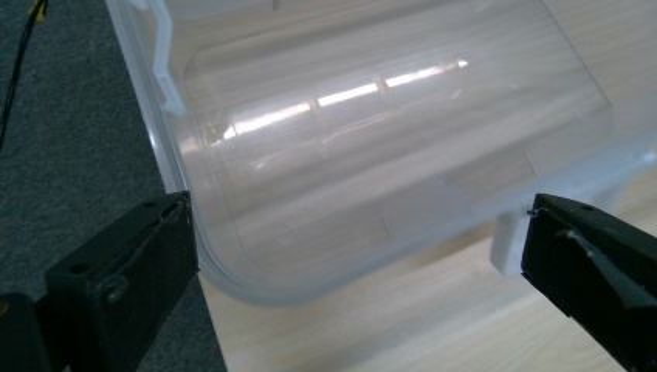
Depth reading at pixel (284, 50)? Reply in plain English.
Close to 9.8 inches.
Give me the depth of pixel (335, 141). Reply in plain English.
It's 9.3 inches away.
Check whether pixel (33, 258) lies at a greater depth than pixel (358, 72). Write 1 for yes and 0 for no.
1
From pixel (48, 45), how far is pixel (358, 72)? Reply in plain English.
Roughly 39.9 inches in a straight line.
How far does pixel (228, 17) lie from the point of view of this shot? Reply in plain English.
I'd say 9.8 inches.
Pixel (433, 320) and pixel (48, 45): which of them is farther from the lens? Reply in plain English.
pixel (48, 45)
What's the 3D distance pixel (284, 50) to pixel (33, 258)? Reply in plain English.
My estimate is 33.2 inches.
